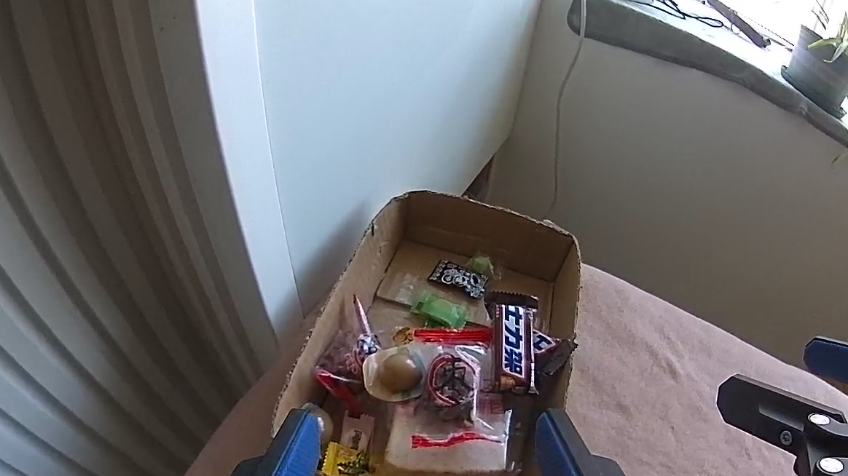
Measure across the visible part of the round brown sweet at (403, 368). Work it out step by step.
Actual size ≈ 2.9 cm
Endpoints: (384, 388), (414, 357)
Size in the image = √((414 − 384)² + (388 − 357)²) = 43 px
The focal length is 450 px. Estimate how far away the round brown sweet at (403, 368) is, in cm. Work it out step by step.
Depth = focal length × actual size / size in the image = 450 × 2.9 / 43 = 30.3 cm
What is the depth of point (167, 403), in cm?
42.5
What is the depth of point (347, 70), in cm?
27.2
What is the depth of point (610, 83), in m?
0.64
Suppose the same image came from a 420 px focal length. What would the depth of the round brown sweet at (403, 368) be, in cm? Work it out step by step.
Depth = focal length × actual size / size in the image = 420 × 2.9 / 43 = 28.3 cm
